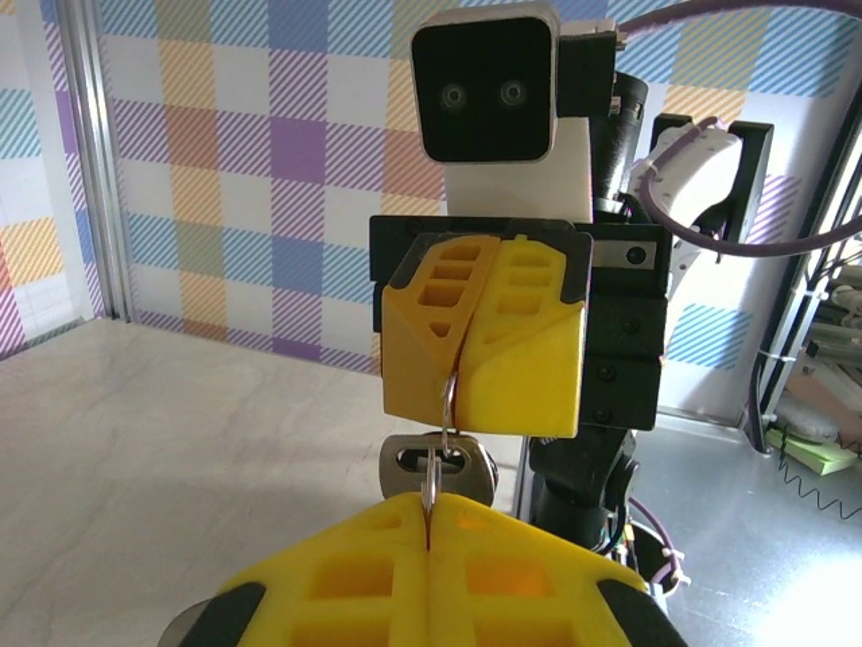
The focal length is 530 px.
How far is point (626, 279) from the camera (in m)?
0.17
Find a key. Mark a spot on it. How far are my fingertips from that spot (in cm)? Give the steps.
Where the fingertips would meet: pixel (427, 525), depth ≈ 9.3 cm
Key: pixel (468, 468), depth ≈ 11.6 cm
Forward = object depth − fingertip depth = 11.6 − 9.3 = 2.3 cm
Right of the fingertips ≈ 0.9 cm
Down from the fingertips ≈ -0.4 cm
Straight-line distance = √(forward² + right² + down²) = √(2.3² + 0.9² + (-0.4)²) = 2.5 cm
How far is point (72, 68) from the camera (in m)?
0.77
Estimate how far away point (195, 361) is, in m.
0.76
